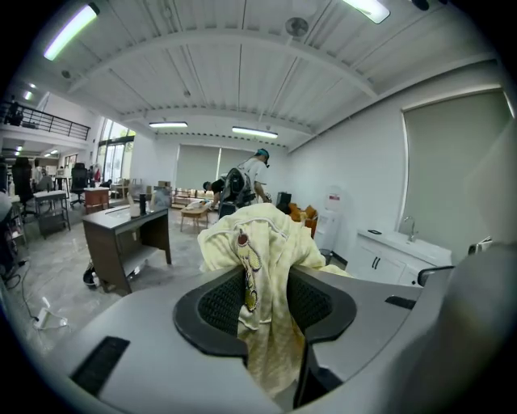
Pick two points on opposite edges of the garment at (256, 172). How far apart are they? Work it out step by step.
Actual size ≈ 23.9 cm
Edge pixels: (248, 177), (266, 167)
Size in the image = √((266 − 248)² + (177 − 167)²) = 21 px
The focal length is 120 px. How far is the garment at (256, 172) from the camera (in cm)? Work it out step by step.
Distance from the camera = focal length × actual size / size in the image = 120 × 23.9 / 21 = 136.6 cm
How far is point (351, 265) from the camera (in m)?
1.175
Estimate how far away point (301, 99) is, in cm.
178.2
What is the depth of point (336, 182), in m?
2.188
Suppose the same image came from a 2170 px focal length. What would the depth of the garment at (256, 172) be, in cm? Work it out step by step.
Distance from the camera = focal length × actual size / size in the image = 2170 × 23.9 / 21 = 2469.7 cm
